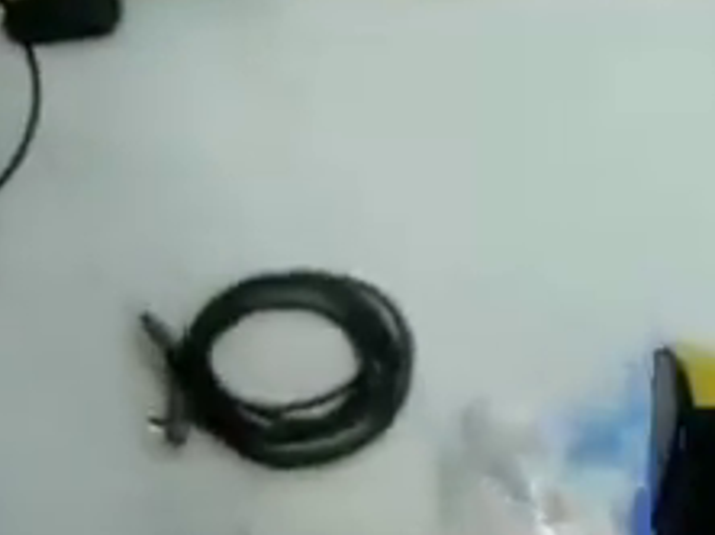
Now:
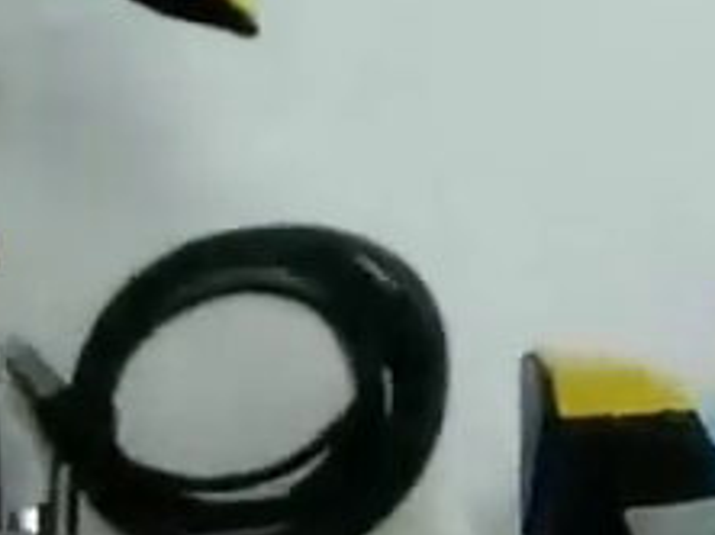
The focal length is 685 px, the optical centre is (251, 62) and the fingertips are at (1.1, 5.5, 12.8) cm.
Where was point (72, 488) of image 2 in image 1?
[185, 406]
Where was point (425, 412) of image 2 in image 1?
[396, 388]
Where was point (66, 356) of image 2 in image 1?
[180, 328]
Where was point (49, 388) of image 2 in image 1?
[173, 345]
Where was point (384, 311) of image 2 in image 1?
[379, 328]
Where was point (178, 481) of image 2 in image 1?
[248, 409]
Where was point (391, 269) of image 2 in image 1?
[385, 304]
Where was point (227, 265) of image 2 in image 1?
[280, 288]
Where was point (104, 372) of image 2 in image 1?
[204, 340]
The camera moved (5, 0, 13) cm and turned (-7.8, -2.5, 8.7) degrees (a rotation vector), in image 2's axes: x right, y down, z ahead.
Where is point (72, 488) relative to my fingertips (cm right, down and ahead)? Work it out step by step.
Match in image 1: (185, 406)
Lens distortion: too large to triangulate
Depth by eye ≈ 14.9 cm
Right of the camera ≈ -4.7 cm
Down from the camera ≈ 11.1 cm
Offset = (right, down, depth) - fingertips = (-4.7, 11.1, 14.9) - (1.1, 5.5, 12.8) = (-5.8, 5.6, 2.1) cm
Between the fingers? no
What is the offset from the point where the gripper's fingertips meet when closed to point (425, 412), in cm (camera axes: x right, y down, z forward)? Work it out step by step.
Match in image 1: (396, 388)
Lens distortion: large, but it has little effect on this depth
Corrected for the turn = (396, 388) rotated by (7.8, 2.5, -8.7) degrees = (458, 257)
Shift in y = 257 - 412 = -155 px
Pixels from centre = 257 - 62 = 195 px
Depth = (focal length · move down - pixels from centre · move ahead) / shift = (685 · 0 - 195 · 13) / (-155) = (0 - 2535) / (-155) = -2535 / (-155) = 16.4 cm
Right of the camera ≈ 4.7 cm
Down from the camera ≈ 9.5 cm
Offset = (right, down, depth) - fingertips = (4.7, 9.5, 16.4) - (1.1, 5.5, 12.8) = (3.6, 4.0, 3.6) cm
Between the fingers? no
